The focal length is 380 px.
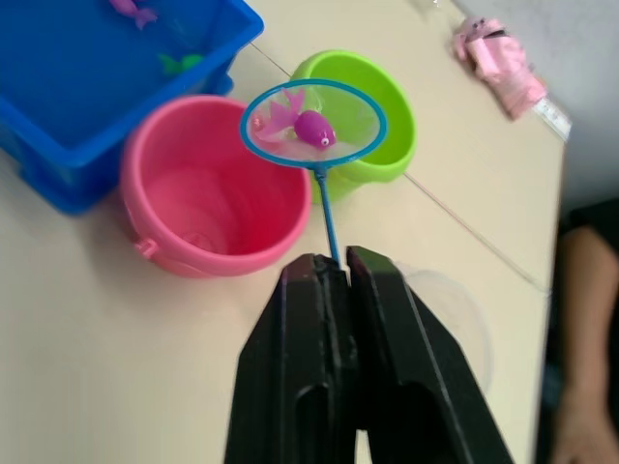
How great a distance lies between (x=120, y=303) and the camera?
0.259 metres

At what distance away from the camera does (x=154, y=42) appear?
327 mm

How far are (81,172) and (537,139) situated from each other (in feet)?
2.197

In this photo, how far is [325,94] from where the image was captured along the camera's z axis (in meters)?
0.215

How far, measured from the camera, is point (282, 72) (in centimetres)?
38.3

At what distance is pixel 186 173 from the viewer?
0.922ft

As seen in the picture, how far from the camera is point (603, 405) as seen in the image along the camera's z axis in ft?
1.802

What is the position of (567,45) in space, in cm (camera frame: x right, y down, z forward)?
(43.6, -31.0, 63.2)

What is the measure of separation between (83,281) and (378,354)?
9.92 inches

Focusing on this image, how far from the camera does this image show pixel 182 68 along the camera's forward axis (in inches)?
12.90

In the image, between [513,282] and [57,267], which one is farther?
[513,282]

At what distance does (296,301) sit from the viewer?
2.65 inches

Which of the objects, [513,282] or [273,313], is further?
[513,282]

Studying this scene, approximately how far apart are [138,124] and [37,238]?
4.45 inches

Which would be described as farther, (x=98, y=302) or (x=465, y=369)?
(x=98, y=302)

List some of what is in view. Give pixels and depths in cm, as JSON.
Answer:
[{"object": "magenta fish", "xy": [312, 128], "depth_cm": 20.3}]

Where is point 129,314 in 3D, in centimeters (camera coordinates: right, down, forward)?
(-12.4, 5.9, 25.9)

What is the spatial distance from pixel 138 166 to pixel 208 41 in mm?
189
